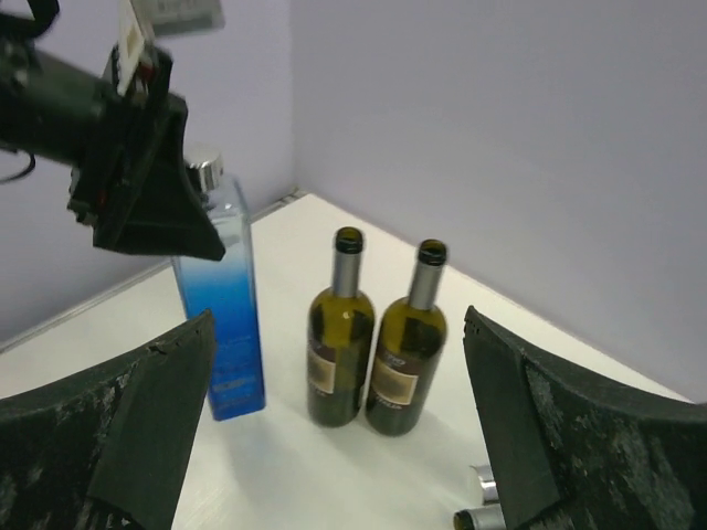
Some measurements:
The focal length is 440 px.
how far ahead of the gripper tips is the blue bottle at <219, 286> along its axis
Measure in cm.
approx. 13.4 centimetres
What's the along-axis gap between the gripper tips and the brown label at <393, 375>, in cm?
approx. 13.3 centimetres
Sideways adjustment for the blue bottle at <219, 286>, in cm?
left: 10.4 centimetres
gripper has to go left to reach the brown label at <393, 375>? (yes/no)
no
